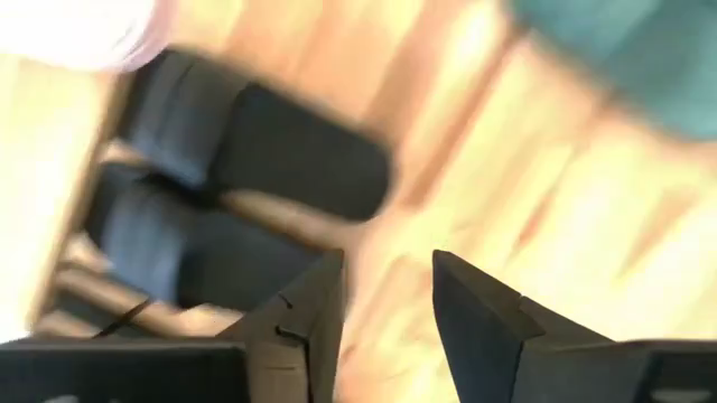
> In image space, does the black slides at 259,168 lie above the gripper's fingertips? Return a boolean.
True
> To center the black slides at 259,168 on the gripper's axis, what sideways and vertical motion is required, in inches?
left 3.8, down 0.8
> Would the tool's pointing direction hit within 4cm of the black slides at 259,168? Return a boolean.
False
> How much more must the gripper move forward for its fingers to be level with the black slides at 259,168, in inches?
8.1
